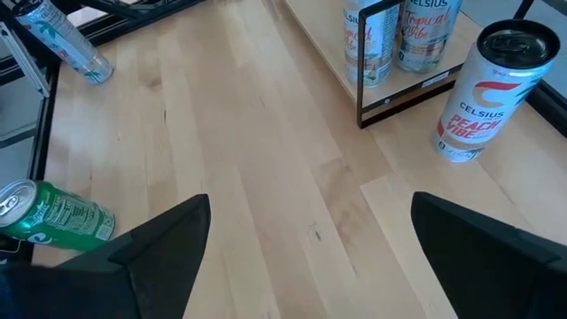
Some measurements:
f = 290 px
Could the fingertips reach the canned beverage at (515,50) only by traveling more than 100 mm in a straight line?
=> Yep
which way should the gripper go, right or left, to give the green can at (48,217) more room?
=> Right
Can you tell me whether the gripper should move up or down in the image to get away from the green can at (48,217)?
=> Up
